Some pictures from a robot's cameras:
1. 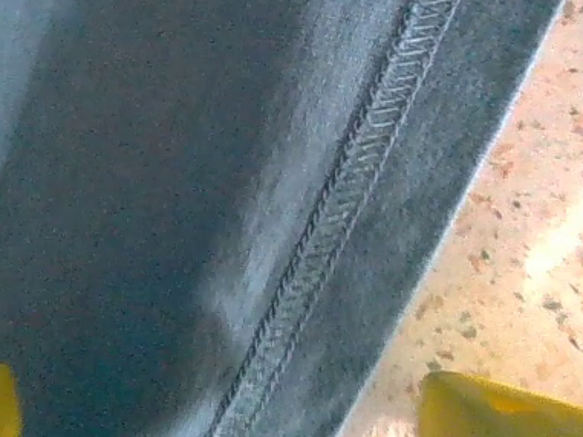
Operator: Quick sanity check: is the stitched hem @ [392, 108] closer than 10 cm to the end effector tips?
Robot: yes
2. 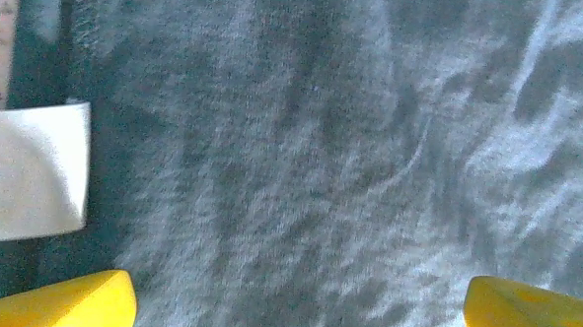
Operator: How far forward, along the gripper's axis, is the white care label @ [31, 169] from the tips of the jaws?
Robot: 1.5 cm
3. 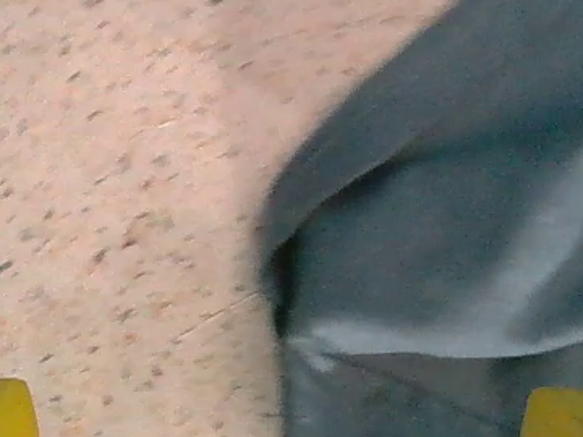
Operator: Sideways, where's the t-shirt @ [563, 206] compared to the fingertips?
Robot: 8.3 cm to the right
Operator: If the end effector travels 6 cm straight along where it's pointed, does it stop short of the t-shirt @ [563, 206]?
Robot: yes
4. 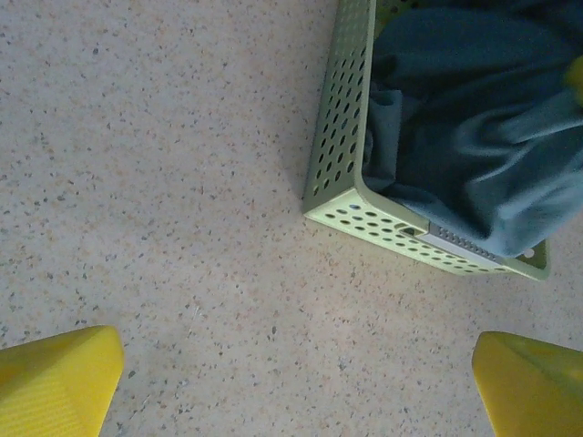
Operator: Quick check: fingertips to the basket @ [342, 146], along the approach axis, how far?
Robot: 17.6 cm
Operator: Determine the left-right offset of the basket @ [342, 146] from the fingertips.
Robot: 3.1 cm to the right
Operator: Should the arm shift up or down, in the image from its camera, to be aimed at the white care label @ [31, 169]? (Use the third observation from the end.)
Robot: up
